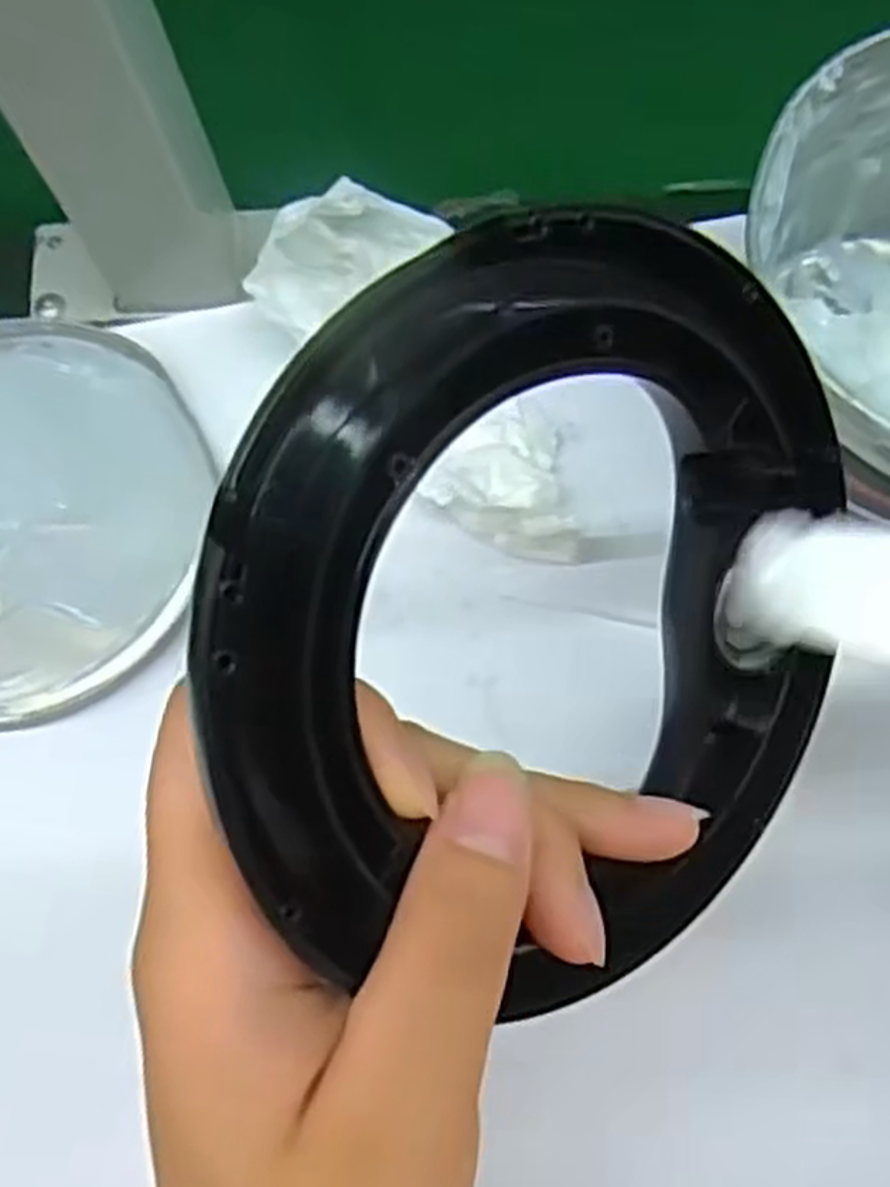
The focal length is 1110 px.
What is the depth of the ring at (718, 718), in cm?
18.8
